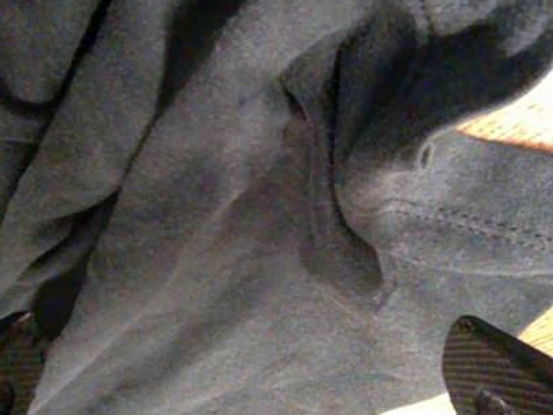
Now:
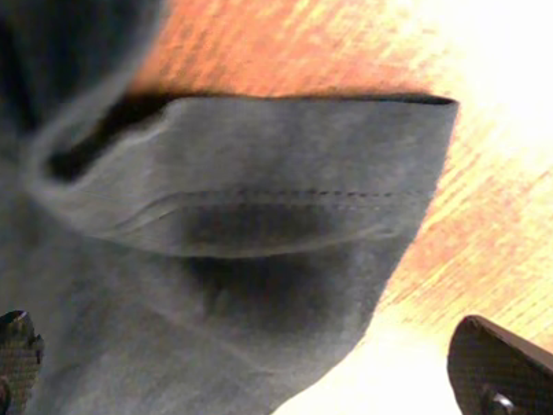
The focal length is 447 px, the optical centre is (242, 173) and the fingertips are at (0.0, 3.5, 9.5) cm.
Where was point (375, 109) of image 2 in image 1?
out of view
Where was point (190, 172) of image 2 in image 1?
[413, 183]
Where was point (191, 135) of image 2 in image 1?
[426, 154]
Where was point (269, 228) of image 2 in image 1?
[457, 246]
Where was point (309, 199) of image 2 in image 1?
[498, 231]
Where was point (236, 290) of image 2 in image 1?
[406, 292]
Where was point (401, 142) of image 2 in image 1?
out of view
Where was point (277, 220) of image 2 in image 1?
[466, 241]
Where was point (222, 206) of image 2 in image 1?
[424, 218]
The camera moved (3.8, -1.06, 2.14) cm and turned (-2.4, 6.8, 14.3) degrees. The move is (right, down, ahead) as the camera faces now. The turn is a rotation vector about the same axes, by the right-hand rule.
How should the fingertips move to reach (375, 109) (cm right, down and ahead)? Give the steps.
In image 1: out of view, so can't triangulate
Estimated depth ≈ 9.2 cm
Right of the camera = (x - centre x) · depth / focal length = (375 - 242) · 9.2 / 447 = 2.7 cm
Down from the camera = (y - centre y) · depth / focal length = (109 - 173) · 9.2 / 447 = -1.3 cm
Offset = (right, down, depth) - fingertips = (2.7, -1.3, 9.2) - (0.0, 3.5, 9.5) = (2.7, -4.8, -0.3) cm
Between the fingers? no
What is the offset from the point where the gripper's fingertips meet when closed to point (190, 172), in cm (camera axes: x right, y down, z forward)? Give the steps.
In image 1: (413, 183)
Lens distortion: small
With the camera's turn undone = (413, 183) rotated by (2.4, -6.8, -14.3) degrees = (350, 130)
Shift in x = 350 - 190 = 160 px
Pixels from centre = 350 - 242 = 108 px
Depth = (focal length · move right - pixels from centre · move ahead) / shift = (447 · 3.8 - 108 · 2.14) / 160 = (1698.6 - 231.12) / 160 = 1467.48 / 160 = 9.2 cm
Right of the camera = (x - centre x) · depth / focal length = (190 - 242) · 9.2 / 447 = -1.1 cm
Down from the camera = (y - centre y) · depth / focal length = (172 - 173) · 9.2 / 447 = 0.0 cm
Offset = (right, down, depth) - fingertips = (-1.1, 0.0, 9.2) - (0.0, 3.5, 9.5) = (-1.1, -3.5, -0.3) cm
Between the fingers? no
